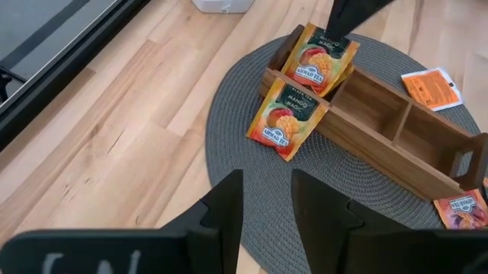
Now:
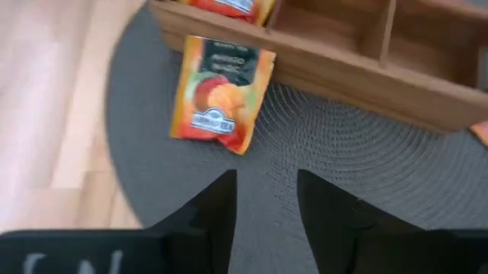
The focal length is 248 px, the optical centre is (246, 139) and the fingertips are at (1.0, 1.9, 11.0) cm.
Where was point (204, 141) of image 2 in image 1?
[266, 145]
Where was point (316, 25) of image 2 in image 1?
[356, 107]
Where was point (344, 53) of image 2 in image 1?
[369, 129]
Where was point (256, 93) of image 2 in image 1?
[308, 128]
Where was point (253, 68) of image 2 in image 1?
[311, 112]
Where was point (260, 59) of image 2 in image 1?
[317, 108]
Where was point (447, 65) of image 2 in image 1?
[435, 156]
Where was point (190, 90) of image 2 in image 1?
[267, 112]
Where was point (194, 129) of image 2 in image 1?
[262, 136]
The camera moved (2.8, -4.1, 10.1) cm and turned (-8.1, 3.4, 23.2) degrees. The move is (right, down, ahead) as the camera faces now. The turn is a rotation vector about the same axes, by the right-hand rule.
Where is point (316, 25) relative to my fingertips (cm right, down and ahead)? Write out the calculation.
In image 1: (356, 107)
Lens distortion: small
Corrected for the turn = (356, 107) rotated by (8.1, -3.4, -23.2) degrees = (314, 33)
Disparity in y = 33 - 25 = 8 px, too small to triangulate
Depth by eye: about 21.4 cm
Right of the camera = (x - centre x) * depth / focal length = (316 - 246) * 21.4 / 248 = 6.0 cm
Down from the camera = (y - centre y) * depth / focal length = (25 - 139) * 21.4 / 248 = -9.8 cm
Offset = (right, down, depth) - fingertips = (6.0, -9.8, 21.4) - (1.0, 1.9, 11.0) = (5.0, -11.7, 10.4) cm
Would closing now pinch that exact spot? no
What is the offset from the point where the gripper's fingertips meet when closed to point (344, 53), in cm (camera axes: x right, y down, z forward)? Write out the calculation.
In image 1: (369, 129)
Lens distortion: small, but the shift is too small to rely on once the turn is undone
Depth by eye: about 15.9 cm
Right of the camera = (x - centre x) * depth / focal length = (344 - 246) * 15.9 / 248 = 6.3 cm
Down from the camera = (y - centre y) * depth / focal length = (53 - 139) * 15.9 / 248 = -5.5 cm
Offset = (right, down, depth) - fingertips = (6.3, -5.5, 15.9) - (1.0, 1.9, 11.0) = (5.3, -7.4, 4.9) cm
Would closing now pinch that exact spot? no
